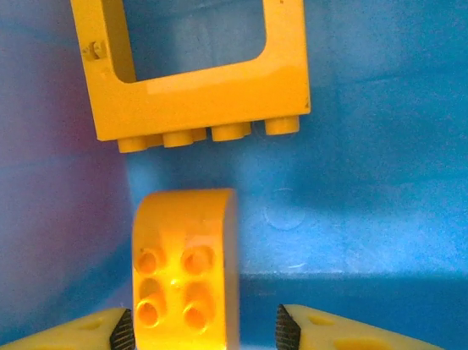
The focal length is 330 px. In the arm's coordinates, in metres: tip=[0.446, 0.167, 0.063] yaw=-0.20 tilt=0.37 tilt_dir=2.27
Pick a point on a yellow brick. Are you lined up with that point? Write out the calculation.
Yellow brick: pixel (185, 276)
Where the gripper would land: (218, 293)
Error right in the picture ≈ -0.012 m
Error up in the picture ≈ 0.005 m
Picture right, in the arm's axes = (cos(yaw), sin(yaw)) = (cos(-0.20), sin(-0.20)) = (0.980, -0.199)
Picture up, in the arm's axes = (-sin(yaw), cos(yaw)) = (0.199, 0.980)
Move = error right * picture right + error up * picture up = -0.012 * (0.980, -0.199) + 0.005 * (0.199, 0.980) = (-0.011, 0.007) m
Target = tip + move = (0.446, 0.167) + (-0.011, 0.007) = (0.435, 0.174) m
Length of the move = sqrt((-0.011)^2 + 0.007^2) = 0.013 m
Lined up (within 0.02 m)? 0.013 < 0.02, so yes
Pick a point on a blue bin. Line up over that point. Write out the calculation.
Blue bin: pixel (376, 196)
Where the gripper would land: (218, 293)
Error right in the picture ≈ 0.049 m
Error up in the picture ≈ 0.029 m
Picture right, in the arm's axes = (cos(yaw), sin(yaw)) = (cos(-0.20), sin(-0.20)) = (0.980, -0.199)
Picture up, in the arm's axes = (-sin(yaw), cos(yaw)) = (0.199, 0.980)
Move = error right * picture right + error up * picture up = 0.049 * (0.980, -0.199) + 0.029 * (0.199, 0.980) = (0.054, 0.019) m
Target = tip + move = (0.446, 0.167) + (0.054, 0.019) = (0.500, 0.186) m
Length of the move = sqrt(0.054^2 + 0.019^2) = 0.057 m
Lined up already (within 0.02 m)? 0.057 >= 0.02, so no
